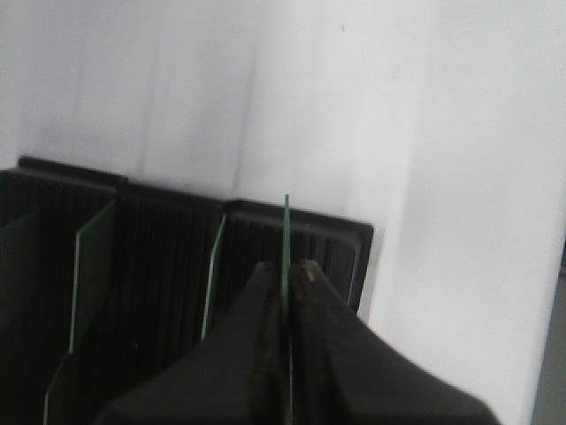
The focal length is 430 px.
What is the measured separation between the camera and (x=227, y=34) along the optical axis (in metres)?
0.292

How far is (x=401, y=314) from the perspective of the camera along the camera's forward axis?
27.0 centimetres

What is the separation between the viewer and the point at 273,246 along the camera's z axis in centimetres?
25.7

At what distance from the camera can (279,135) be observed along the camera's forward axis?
0.941 feet

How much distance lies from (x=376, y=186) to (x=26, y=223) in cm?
21.9

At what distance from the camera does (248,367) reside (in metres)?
0.070

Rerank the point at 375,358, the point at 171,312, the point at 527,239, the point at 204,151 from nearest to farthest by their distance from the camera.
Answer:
the point at 375,358 < the point at 527,239 < the point at 171,312 < the point at 204,151

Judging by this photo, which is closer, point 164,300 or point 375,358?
point 375,358

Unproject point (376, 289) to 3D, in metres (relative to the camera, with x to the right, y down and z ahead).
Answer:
(0.058, 0.061, 0.274)

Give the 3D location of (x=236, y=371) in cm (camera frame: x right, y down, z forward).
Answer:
(-0.7, 2.8, 6.8)

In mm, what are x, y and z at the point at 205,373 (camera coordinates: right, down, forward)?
(-12, 28, 67)

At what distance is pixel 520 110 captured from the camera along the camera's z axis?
9.92 inches

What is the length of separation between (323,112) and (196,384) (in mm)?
234

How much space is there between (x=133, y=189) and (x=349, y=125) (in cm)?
14.8

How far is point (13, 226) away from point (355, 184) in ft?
0.674

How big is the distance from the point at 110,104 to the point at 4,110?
91mm

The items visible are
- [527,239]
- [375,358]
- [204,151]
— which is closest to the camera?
[375,358]

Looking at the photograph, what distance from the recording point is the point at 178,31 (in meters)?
0.301

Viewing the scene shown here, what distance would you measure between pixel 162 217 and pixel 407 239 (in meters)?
0.153

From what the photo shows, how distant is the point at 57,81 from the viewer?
1.064 feet

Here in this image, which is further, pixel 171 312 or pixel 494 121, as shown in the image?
pixel 171 312

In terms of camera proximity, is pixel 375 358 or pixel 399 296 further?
pixel 399 296

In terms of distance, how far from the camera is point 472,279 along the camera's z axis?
26.0cm
